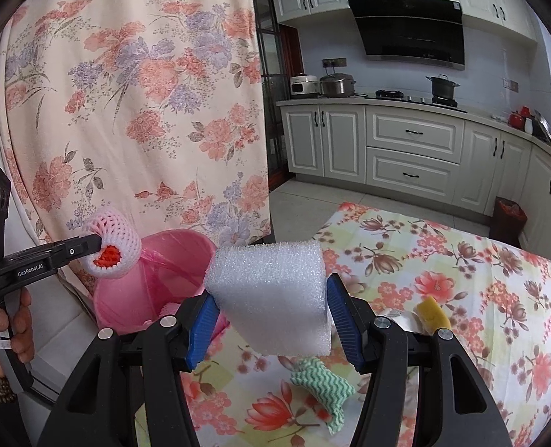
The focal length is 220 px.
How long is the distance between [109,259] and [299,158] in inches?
77.03

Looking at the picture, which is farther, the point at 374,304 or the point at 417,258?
the point at 417,258

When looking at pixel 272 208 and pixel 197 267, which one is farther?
pixel 272 208

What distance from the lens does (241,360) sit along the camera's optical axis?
0.834ft

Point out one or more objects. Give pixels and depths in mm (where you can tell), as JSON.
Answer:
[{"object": "green-and-white zigzag cloth", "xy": [321, 383], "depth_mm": 187}, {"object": "flower-printed tablecloth", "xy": [473, 275]}, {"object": "yellow sponge-like scrap", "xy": [431, 309], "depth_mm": 198}]

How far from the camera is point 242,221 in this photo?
2.298 ft

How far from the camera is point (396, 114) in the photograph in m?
1.256

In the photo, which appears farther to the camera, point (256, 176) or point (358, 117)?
point (358, 117)

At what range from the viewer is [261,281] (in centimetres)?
9.0

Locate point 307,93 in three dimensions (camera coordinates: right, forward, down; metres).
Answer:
(0.287, 1.754, -1.170)

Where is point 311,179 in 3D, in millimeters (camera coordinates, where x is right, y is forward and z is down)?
(334, 2063, -414)

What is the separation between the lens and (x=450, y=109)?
0.979 meters

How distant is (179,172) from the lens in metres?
0.477

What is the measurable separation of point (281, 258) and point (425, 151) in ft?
5.402

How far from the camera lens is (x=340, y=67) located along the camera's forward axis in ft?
5.660

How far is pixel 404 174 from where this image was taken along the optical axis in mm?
1448

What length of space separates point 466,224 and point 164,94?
191.5 cm

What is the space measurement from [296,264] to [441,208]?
1.802m
